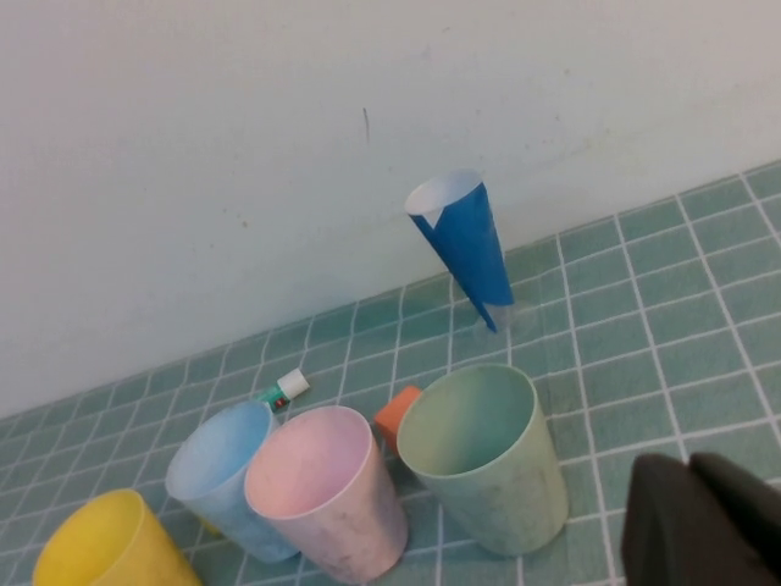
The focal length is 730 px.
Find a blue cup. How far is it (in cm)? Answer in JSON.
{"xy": [448, 208], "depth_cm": 46.8}
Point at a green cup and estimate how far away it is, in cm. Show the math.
Pixel: (476, 442)
Edge pixels: (451, 374), (511, 554)
Apparent span = √((511 − 451)² + (554 − 374)²) = 190 px
Actual span ≈ 9.9 cm
Depth = focal length × actual span ÷ apparent span = 730 × 9.9 ÷ 190 = 38.0 cm
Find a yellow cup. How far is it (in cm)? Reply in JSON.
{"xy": [112, 542], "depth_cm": 44.8}
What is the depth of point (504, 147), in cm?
56.7
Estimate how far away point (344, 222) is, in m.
0.62
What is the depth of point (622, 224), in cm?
57.6
